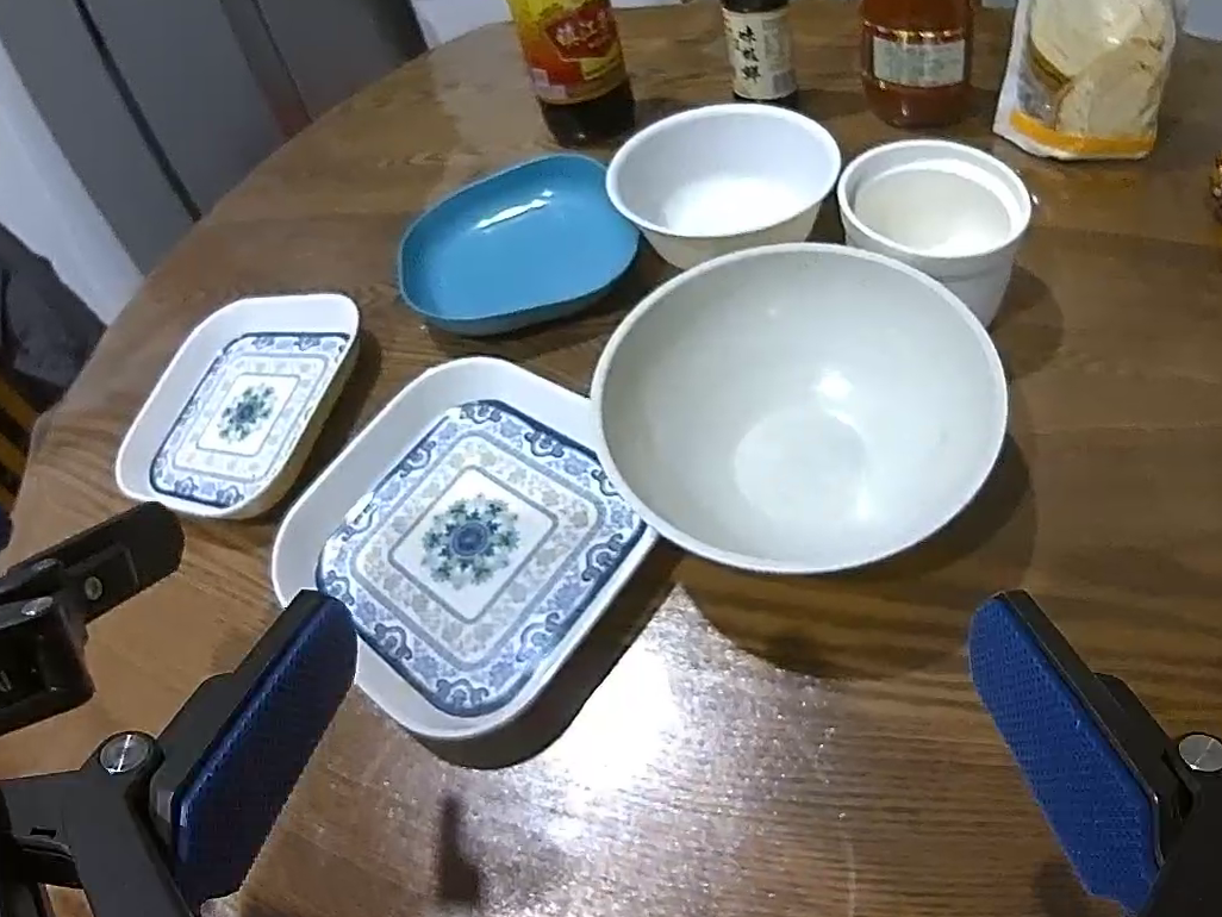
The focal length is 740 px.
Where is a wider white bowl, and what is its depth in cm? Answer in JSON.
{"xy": [799, 409], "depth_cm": 29.0}
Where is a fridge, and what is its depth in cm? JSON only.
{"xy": [178, 26], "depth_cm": 96.9}
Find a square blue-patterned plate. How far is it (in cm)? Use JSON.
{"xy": [475, 537], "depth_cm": 28.3}
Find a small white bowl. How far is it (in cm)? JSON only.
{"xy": [945, 210], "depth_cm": 31.2}
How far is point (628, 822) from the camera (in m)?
0.204
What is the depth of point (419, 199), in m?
0.466
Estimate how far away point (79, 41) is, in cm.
100.4
